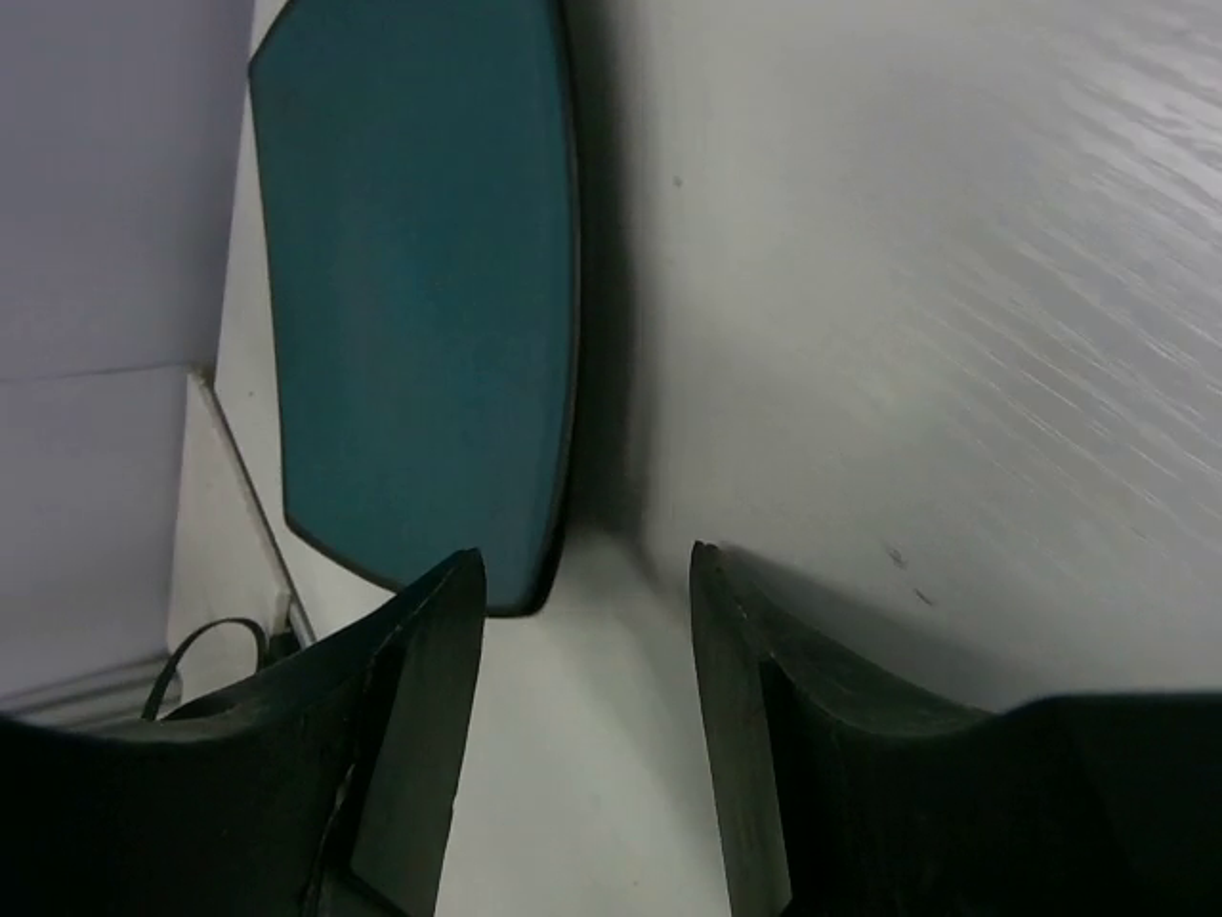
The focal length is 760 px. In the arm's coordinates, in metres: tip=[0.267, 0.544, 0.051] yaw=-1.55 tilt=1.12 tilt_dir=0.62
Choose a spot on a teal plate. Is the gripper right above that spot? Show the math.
Teal plate: pixel (421, 287)
Going straight down, the gripper lands at: (652, 551)
Offset right in the picture ≈ -0.070 m
Offset up in the picture ≈ 0.064 m
Picture right, in the arm's axes = (cos(yaw), sin(yaw)) = (cos(-1.55), sin(-1.55)) = (0.021, -1.000)
Picture up, in the arm's axes = (-sin(yaw), cos(yaw)) = (1.000, 0.021)
Move = offset right × picture right + offset up × picture up = -0.070 × (0.021, -1.000) + 0.064 × (1.000, 0.021) = (0.063, 0.071) m
Target = tip + move = (0.267, 0.544) + (0.063, 0.071) = (0.330, 0.615) m
Length of the move = √(0.063² + 0.071²) = 0.095 m
Lined up (within 0.02 m)? 0.095 ≥ 0.02, so no
